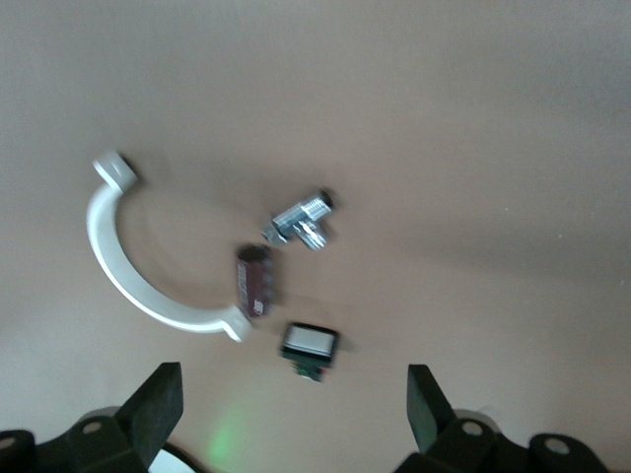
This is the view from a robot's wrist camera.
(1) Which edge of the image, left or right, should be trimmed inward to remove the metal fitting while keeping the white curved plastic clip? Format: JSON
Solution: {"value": "right"}
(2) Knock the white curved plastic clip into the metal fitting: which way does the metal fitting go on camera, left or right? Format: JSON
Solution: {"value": "right"}
